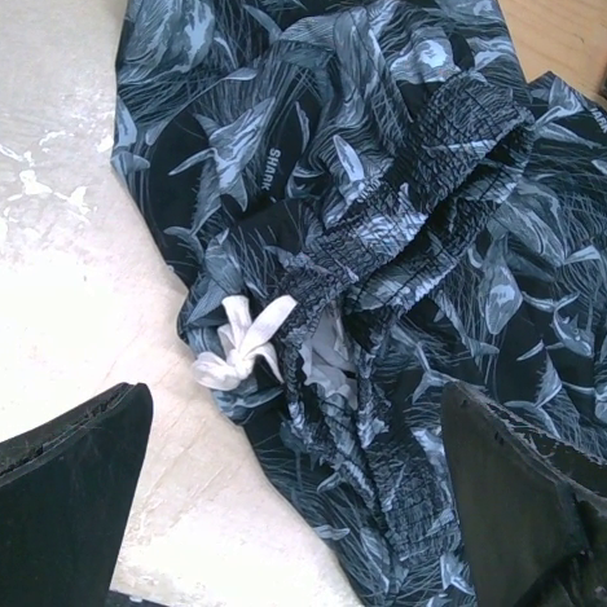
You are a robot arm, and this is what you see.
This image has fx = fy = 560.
### Robot self-check: advance 0.05 meters in gripper direction; still short of the knotted white drawstring?
1. No
2. Yes
2. Yes

### Is the knotted white drawstring leftwards compared to the claw?
1. Yes
2. No
1. Yes

